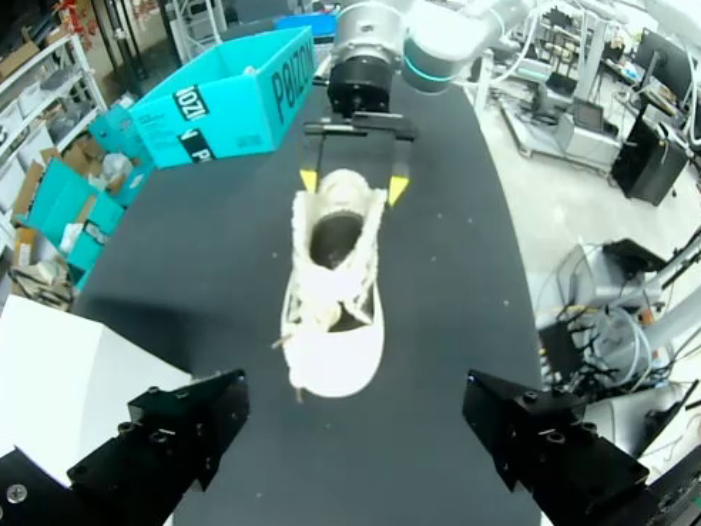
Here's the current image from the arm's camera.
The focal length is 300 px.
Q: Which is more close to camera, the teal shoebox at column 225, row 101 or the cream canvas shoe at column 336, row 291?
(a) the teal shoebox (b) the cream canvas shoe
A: b
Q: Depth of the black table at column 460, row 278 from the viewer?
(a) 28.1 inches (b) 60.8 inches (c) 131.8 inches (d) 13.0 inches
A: d
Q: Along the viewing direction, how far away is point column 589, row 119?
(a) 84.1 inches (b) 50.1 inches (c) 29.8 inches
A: b
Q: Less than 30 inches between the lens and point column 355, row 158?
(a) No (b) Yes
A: b
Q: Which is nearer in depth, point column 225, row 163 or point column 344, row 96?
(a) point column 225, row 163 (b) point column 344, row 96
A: b
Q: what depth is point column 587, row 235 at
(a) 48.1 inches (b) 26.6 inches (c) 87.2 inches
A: a
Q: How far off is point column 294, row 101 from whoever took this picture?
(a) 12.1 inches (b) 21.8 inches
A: b
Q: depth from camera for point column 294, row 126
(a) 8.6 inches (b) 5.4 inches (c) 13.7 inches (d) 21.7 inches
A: d
